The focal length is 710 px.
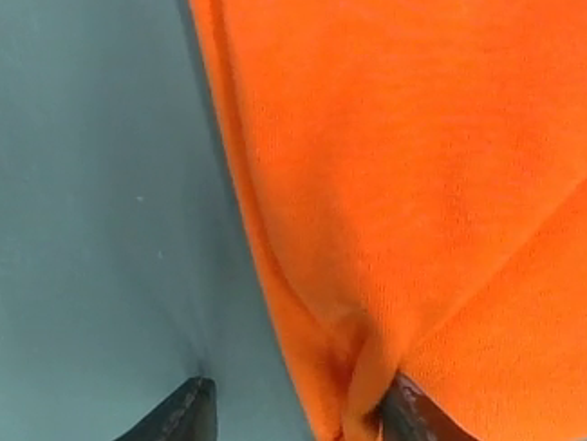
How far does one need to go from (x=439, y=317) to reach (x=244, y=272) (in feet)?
0.13

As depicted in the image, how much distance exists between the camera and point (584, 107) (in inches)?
5.44

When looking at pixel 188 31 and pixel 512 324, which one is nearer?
pixel 188 31

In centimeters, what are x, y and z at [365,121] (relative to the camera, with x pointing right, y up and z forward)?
(1.3, 1.8, 13.2)

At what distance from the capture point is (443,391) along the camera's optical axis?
0.15 m

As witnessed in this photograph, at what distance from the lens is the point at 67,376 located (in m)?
0.14

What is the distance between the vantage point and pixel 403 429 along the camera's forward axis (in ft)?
0.37

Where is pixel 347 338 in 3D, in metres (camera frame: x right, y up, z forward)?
(0.011, -0.024, 0.141)

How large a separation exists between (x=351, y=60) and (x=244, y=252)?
1.63 inches

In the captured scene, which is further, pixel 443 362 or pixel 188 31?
pixel 443 362

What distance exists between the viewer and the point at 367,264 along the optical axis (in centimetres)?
13.4

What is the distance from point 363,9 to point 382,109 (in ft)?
0.06

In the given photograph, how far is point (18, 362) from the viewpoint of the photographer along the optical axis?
0.14 meters

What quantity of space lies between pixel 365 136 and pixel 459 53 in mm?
23

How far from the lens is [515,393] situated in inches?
5.96

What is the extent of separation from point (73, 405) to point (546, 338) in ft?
0.33

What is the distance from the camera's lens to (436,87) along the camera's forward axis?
0.438 feet

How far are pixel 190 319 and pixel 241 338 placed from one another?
1.1cm

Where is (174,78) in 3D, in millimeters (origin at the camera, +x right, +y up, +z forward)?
(-21, 25, 129)

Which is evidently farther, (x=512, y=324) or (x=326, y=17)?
(x=512, y=324)

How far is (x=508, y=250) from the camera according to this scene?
14.2 cm
